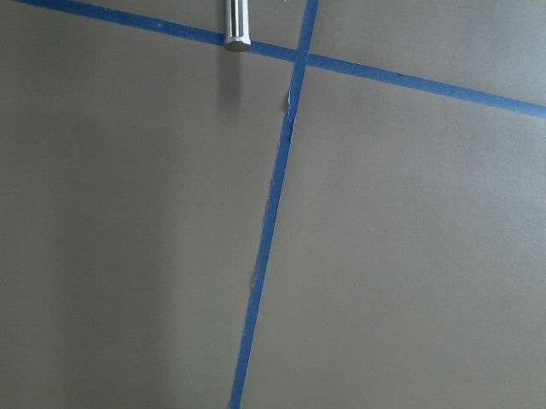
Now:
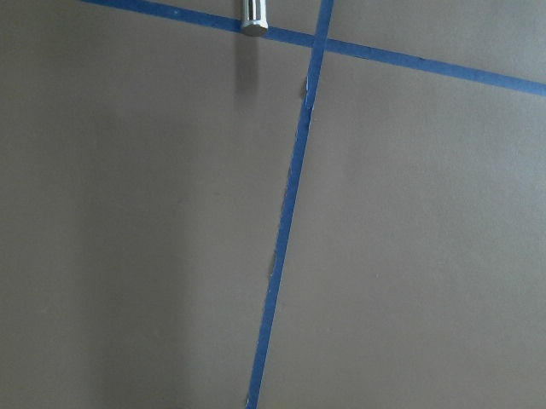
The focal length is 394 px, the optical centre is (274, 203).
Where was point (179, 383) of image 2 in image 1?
[161, 393]
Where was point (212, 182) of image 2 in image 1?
[195, 193]
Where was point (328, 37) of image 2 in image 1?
[309, 51]
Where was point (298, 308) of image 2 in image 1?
[279, 317]
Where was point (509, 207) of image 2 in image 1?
[483, 218]
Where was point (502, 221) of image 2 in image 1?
[476, 232]
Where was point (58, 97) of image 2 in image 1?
[39, 107]
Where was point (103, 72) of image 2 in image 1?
[86, 83]
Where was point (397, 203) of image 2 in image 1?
[377, 214]
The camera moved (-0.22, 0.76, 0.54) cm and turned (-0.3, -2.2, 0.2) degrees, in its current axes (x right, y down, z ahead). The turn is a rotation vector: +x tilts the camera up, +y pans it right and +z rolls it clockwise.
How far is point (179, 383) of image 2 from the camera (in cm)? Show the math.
In image 1: (161, 393)
Lens distortion: small
With the camera's turn undone = (161, 393) rotated by (0.3, 2.2, -0.2) degrees = (178, 389)
Disparity in y = 389 - 383 = 6 px, too small to triangulate
Depth by eye ~ 35.5 cm
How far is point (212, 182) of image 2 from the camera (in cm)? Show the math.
In image 1: (195, 193)
Lens distortion: small
With the camera's turn undone = (195, 193) rotated by (0.3, 2.2, -0.2) degrees = (211, 191)
Disparity in y = 191 - 182 = 9 px, too small to triangulate
Depth by eye ~ 33.6 cm
